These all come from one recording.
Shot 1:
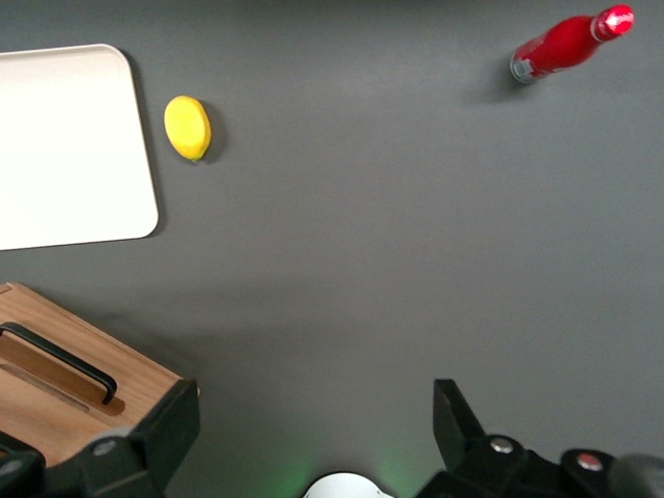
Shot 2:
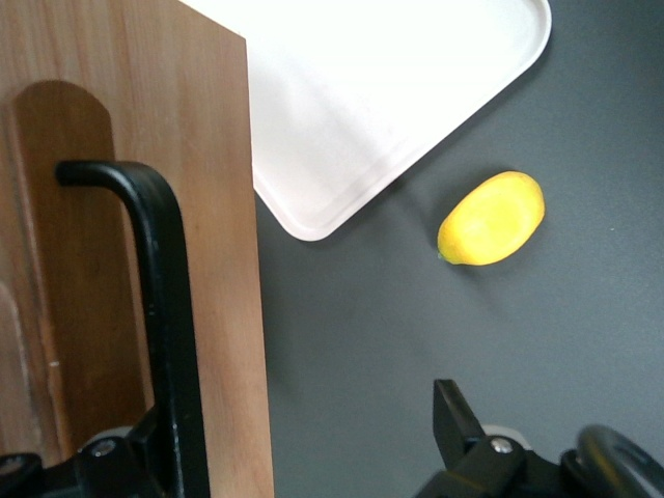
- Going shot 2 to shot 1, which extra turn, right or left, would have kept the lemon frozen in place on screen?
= left
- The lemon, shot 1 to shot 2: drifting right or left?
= right
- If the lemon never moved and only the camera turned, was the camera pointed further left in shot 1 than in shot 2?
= no
